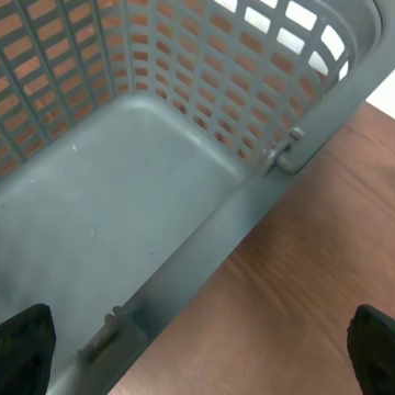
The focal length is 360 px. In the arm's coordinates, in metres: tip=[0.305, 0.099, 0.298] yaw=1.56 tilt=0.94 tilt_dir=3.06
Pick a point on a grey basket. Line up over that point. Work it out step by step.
Grey basket: at (177, 164)
Spot straight below the gripper: (168, 368)
Gap right in the image ≈ -0.001 m
Gap up in the image ≈ 0.230 m
Image right, in the arm's axes = (cos(yaw), sin(yaw)) = (cos(1.56), sin(1.56)) = (0.011, 1.000)
Image up, in the arm's axes = (-sin(yaw), cos(yaw)) = (-1.000, 0.011)
Move = gap right × image right + gap up × image up = -0.001 × (0.011, 1.000) + 0.230 × (-1.000, 0.011) = (-0.230, 0.002) m
Goal = tip + move = (0.305, 0.099) + (-0.230, 0.002) = (0.075, 0.101) m
Length of the move = √((-0.230)² + 0.002²) = 0.230 m
Lined up already (within 0.02 m)? 0.230 ≥ 0.02, so no
